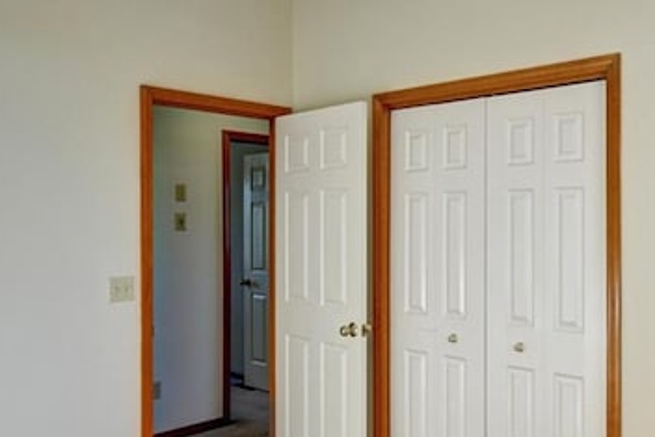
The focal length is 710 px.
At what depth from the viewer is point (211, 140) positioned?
16.8ft

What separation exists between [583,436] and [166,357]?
119 inches

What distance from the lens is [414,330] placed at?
10.8 feet

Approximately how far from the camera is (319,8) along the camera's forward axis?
383 cm

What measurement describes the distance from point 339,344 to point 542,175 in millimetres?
1274

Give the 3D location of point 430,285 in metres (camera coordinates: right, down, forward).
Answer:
(0.48, 0.31, 3.23)

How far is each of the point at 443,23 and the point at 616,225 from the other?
125 centimetres

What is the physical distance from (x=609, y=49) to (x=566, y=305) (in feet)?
3.24

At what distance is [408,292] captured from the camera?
10.9 feet

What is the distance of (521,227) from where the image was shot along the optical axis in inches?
113

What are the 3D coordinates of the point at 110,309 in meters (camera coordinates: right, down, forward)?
(-0.93, 0.40, 3.24)

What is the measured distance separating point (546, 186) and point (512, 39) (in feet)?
2.05

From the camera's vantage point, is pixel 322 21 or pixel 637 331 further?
pixel 322 21

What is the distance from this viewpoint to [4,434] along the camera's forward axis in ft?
9.62

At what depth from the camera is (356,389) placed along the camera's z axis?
3.28 meters

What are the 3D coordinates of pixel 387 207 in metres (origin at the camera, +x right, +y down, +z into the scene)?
(0.30, -0.05, 3.43)

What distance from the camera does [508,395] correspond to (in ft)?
9.48

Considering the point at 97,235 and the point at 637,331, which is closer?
the point at 637,331

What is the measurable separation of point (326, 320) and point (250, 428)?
179 cm

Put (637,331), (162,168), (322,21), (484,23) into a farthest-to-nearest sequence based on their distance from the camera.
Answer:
(162,168), (322,21), (484,23), (637,331)

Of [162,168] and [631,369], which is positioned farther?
[162,168]

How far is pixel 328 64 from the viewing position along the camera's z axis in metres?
3.75

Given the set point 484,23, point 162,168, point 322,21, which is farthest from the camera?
point 162,168
